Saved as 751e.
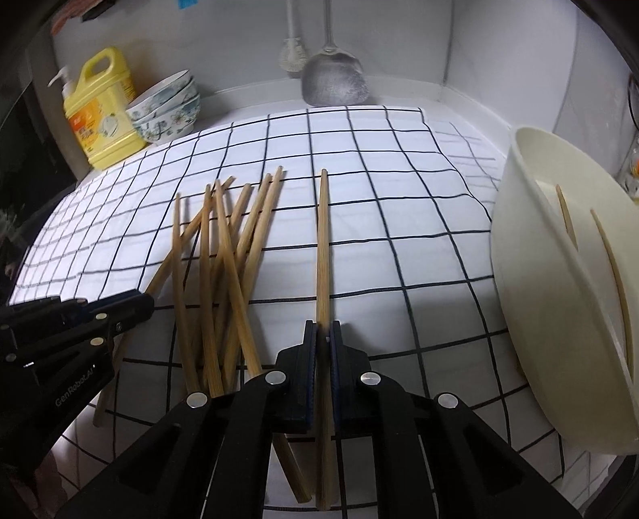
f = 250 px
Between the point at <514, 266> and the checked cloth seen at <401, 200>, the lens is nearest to the point at <514, 266>.
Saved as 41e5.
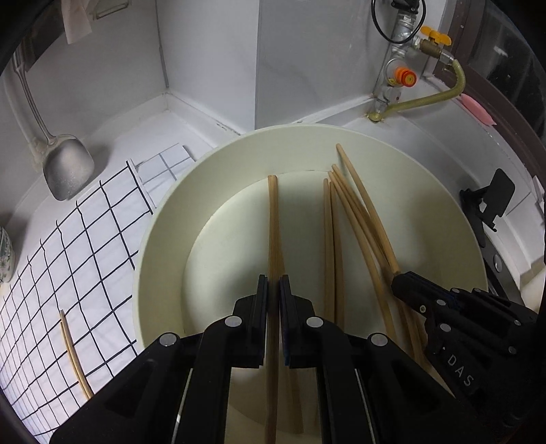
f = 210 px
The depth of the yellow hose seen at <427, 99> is 232 millimetres.
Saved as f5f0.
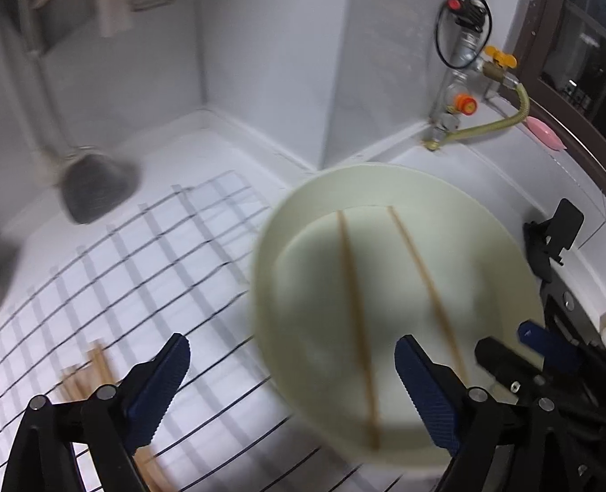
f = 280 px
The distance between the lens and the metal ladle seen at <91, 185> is 262 millimetres.
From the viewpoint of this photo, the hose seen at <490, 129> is 343 millimetres away.
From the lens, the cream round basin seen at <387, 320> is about 237 millimetres away.
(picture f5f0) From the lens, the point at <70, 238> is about 278 millimetres away.
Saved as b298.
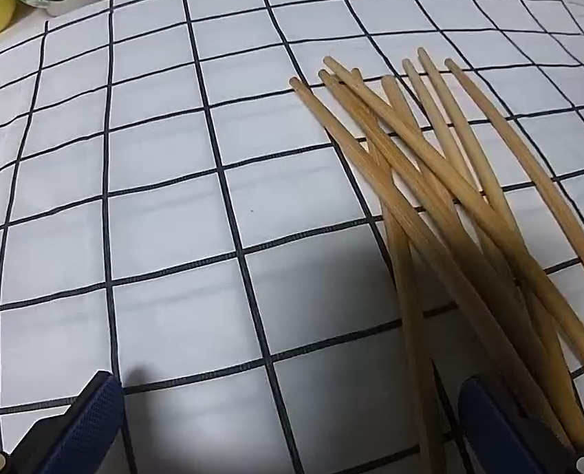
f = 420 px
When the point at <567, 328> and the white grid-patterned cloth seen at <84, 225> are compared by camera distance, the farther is the white grid-patterned cloth seen at <84, 225>.
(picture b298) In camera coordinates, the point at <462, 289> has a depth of 132 millimetres.
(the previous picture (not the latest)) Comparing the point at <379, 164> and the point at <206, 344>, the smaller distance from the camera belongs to the point at <206, 344>.
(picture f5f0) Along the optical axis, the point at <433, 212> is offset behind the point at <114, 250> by 46 millimetres.
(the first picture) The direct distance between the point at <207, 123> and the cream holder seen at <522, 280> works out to 450 millimetres.
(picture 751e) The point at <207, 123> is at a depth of 340 millimetres.
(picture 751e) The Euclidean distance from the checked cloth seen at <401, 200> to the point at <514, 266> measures 104 millimetres.
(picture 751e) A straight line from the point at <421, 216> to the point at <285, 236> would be 101 millimetres long.
